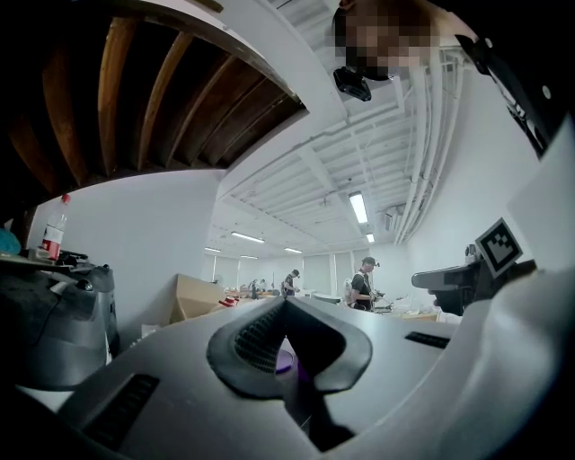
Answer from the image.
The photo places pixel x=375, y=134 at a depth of 1.19 m.
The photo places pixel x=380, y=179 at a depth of 1.88 m.
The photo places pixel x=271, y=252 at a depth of 5.41 m.
